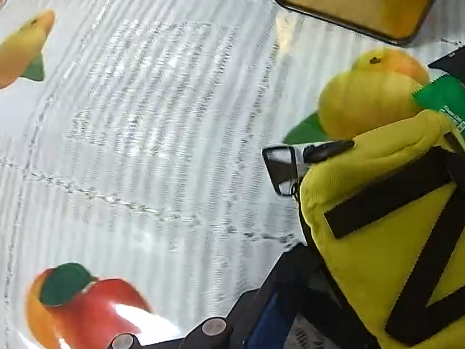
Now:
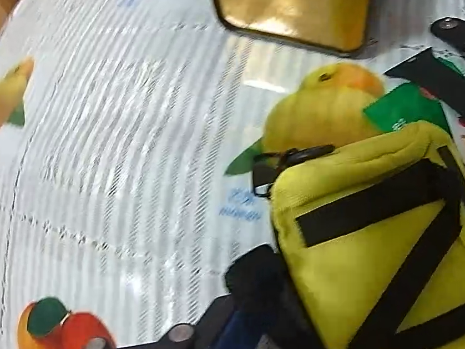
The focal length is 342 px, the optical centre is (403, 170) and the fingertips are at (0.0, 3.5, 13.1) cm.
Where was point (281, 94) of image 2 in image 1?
[334, 71]
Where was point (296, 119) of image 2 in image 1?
[349, 97]
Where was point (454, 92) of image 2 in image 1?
out of view
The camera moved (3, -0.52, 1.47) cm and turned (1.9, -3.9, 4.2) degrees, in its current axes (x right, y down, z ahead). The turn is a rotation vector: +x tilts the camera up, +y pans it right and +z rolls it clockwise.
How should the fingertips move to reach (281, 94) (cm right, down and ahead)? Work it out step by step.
Same point in image 1: (334, 71)
Lens distortion: small
With the camera's turn undone = (334, 71) rotated by (-1.9, 3.9, -4.2) degrees = (352, 89)
Disparity in x = 352 - 281 = 71 px
Pixels from centre = 352 - 403 = -51 px
Depth = (focal length * move right - pixels from centre * move ahead) / disparity = (342 * 3 - (-51) * 1.47) / 71 = (1026 - (-74.97)) / 71 = 1100.97 / 71 = 15.5 cm
Right of the camera: about -5.9 cm
Down from the camera: about -3.7 cm
Offset = (right, down, depth) - fingertips = (-5.9, -3.7, 15.5) - (0.0, 3.5, 13.1) = (-5.9, -7.2, 2.4) cm
Between the fingers? no
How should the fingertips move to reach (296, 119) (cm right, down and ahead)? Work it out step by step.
Same point in image 1: (349, 97)
Lens distortion: small
With the camera's turn undone = (349, 97) rotated by (-1.9, 3.9, -4.2) degrees = (368, 113)
Disparity in x = 368 - 296 = 72 px
Pixels from centre = 368 - 403 = -35 px
Depth = (focal length * move right - pixels from centre * move ahead) / disparity = (342 * 3 - (-35) * 1.47) / 72 = (1026 - (-51.45)) / 72 = 1077.45 / 72 = 15.0 cm
Right of the camera: about -4.9 cm
Down from the camera: about -2.3 cm
Offset = (right, down, depth) - fingertips = (-4.9, -2.3, 15.0) - (0.0, 3.5, 13.1) = (-4.9, -5.8, 1.9) cm
Between the fingers? no
